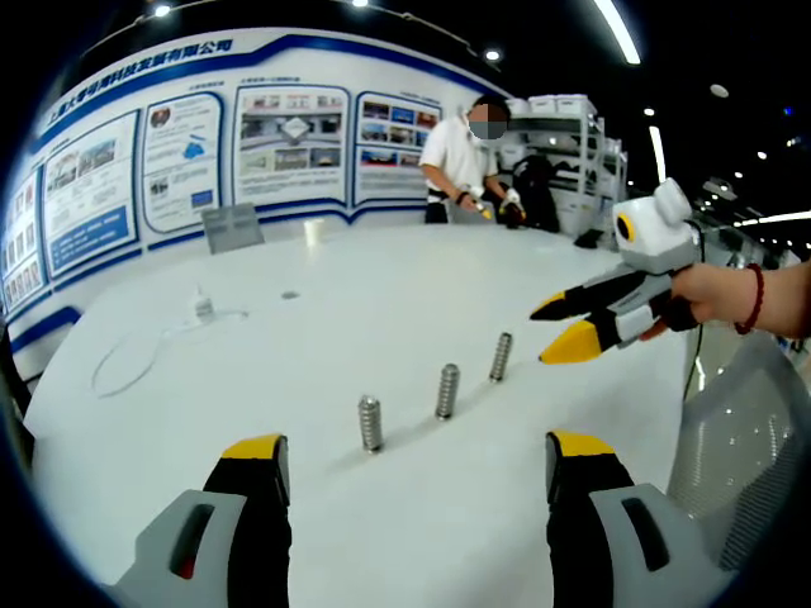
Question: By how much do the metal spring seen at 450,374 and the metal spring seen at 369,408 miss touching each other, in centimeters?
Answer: Approximately 5.8 cm

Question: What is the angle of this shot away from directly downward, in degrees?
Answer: Approximately 65 degrees

